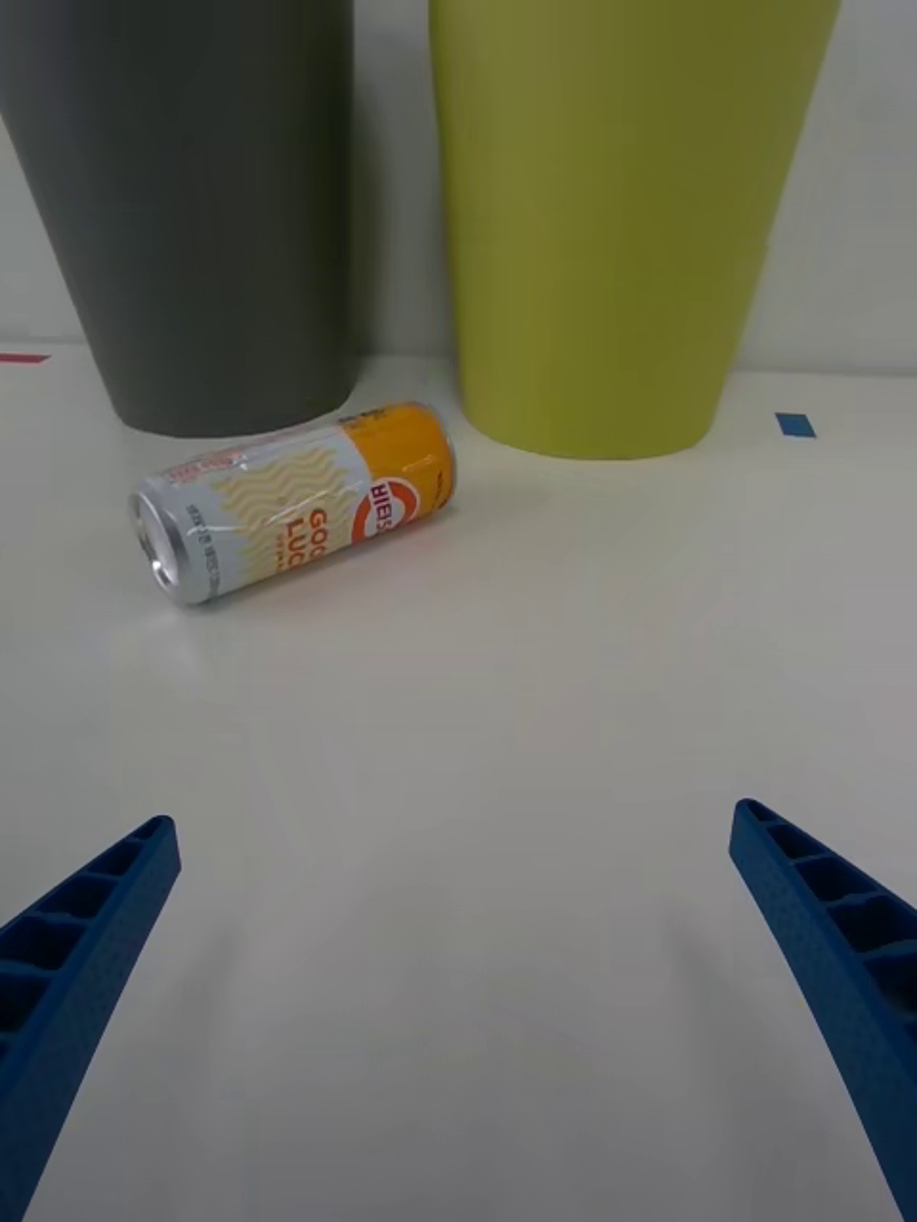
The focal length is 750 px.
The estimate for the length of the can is 13.9 centimetres.
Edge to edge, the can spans 5.5 centimetres.
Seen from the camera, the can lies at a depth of 27.8 centimetres.
